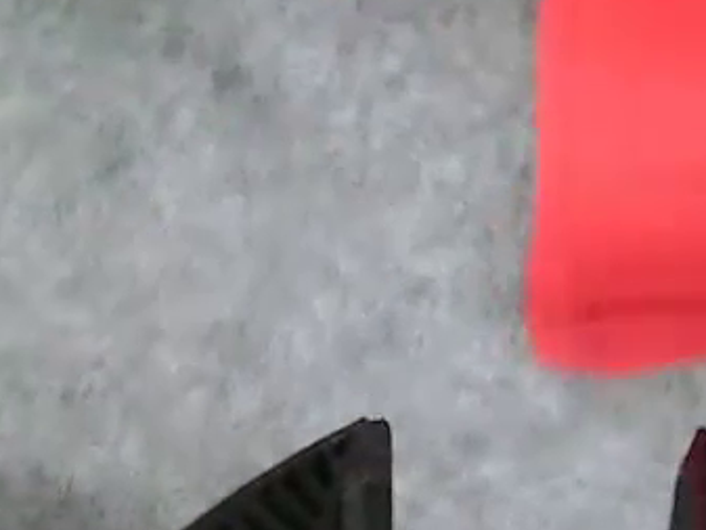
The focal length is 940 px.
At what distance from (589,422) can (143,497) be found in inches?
3.75

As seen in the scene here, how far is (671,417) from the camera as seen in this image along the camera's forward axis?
17.4 centimetres

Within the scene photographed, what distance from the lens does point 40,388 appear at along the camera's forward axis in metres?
0.194

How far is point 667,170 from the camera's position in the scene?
0.151 meters

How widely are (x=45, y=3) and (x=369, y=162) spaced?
5.6 cm

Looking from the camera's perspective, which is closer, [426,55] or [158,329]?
[426,55]

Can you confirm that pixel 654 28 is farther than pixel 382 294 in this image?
No

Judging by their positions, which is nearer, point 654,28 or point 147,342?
point 654,28

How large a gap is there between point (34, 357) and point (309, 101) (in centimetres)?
7.8

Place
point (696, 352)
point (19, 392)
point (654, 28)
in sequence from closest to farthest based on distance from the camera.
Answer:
point (654, 28), point (696, 352), point (19, 392)

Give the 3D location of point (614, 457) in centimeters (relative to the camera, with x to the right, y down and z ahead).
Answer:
(5.1, 3.8, 18.1)

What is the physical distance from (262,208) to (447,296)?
0.118 ft

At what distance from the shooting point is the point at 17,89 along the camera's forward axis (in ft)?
0.535

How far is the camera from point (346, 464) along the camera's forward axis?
0.122 metres

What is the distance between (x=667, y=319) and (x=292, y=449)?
0.079 m

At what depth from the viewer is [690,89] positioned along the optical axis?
14.4 centimetres

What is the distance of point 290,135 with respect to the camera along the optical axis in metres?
0.159

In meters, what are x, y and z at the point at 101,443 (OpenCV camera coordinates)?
(-0.051, 0.036, 0.199)

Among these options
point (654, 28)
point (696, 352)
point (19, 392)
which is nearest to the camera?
point (654, 28)

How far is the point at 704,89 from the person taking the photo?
144mm

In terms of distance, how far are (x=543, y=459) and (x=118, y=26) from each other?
110 mm

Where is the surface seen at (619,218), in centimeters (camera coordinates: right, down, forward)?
(4.5, -0.8, 15.6)

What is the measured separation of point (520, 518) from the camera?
0.629 feet
